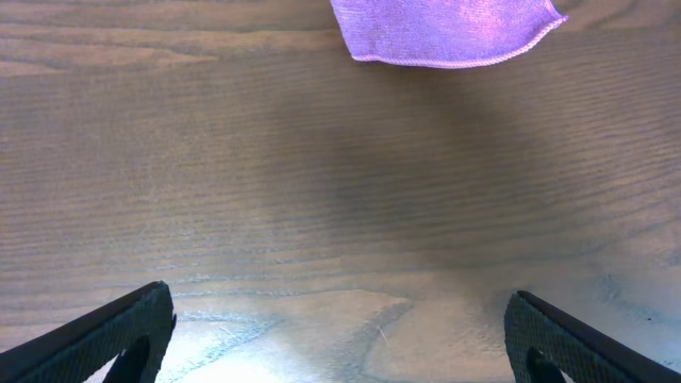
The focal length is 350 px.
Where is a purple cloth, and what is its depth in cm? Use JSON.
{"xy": [438, 33], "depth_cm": 23.5}
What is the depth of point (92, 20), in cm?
24.5
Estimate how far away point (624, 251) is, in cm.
22.7
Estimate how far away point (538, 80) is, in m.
0.252
